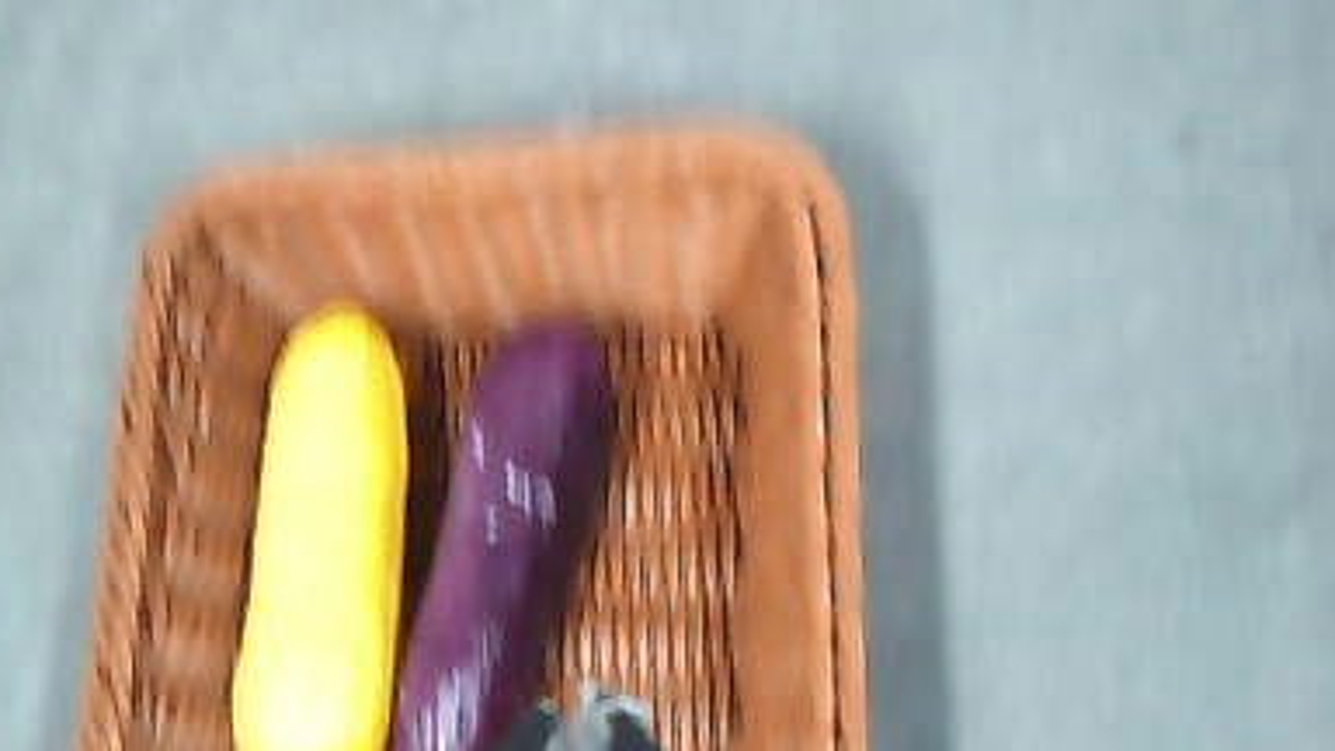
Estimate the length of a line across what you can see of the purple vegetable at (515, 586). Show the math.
Actual span ≈ 3.5 cm
Opposite edges: (433, 565), (564, 599)
Apparent span = √((564 - 433)² + (599 - 565)²) = 135 px
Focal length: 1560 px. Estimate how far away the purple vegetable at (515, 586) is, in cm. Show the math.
Depth = focal length · actual span / apparent span = 1560 · 3.5 / 135 = 40.4 cm
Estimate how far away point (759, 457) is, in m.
0.43
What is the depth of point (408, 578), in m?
0.44
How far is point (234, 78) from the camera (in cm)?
52.1
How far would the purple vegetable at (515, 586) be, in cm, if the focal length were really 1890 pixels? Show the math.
Depth = focal length · actual span / apparent span = 1890 · 3.5 / 135 = 49.0 cm
